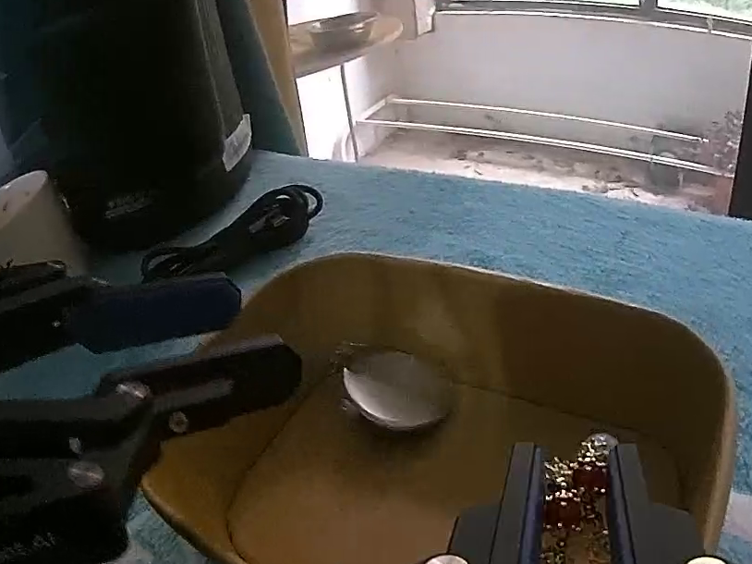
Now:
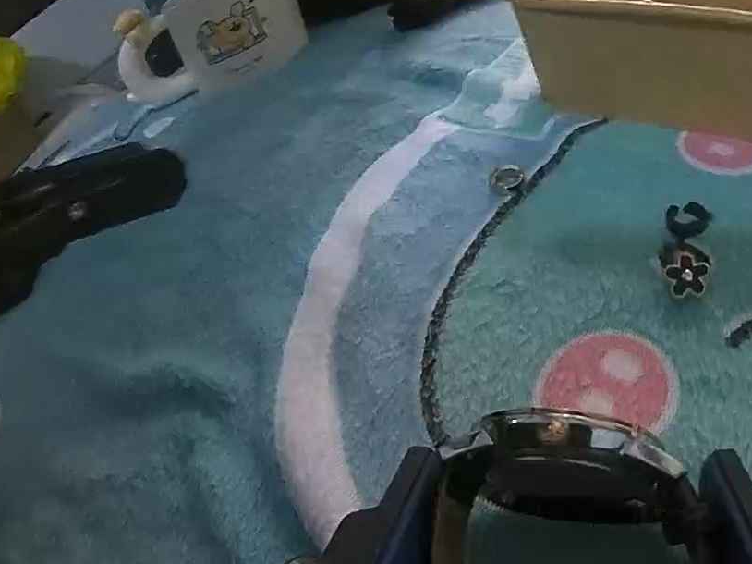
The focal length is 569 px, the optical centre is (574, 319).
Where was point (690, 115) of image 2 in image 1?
out of view
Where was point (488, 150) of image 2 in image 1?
out of view
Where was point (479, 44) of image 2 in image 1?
hidden
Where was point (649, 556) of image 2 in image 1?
out of view
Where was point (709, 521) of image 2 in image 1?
on the gripper
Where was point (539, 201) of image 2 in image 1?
out of view
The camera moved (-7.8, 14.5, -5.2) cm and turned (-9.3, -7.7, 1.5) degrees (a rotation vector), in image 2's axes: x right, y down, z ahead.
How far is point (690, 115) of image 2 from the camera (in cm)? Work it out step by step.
In image 1: out of view, so can't triangulate
Depth by eye ≈ 20.2 cm
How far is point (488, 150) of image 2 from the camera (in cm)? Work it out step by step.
In image 1: out of view, so can't triangulate
Depth by eye ≈ 21.5 cm
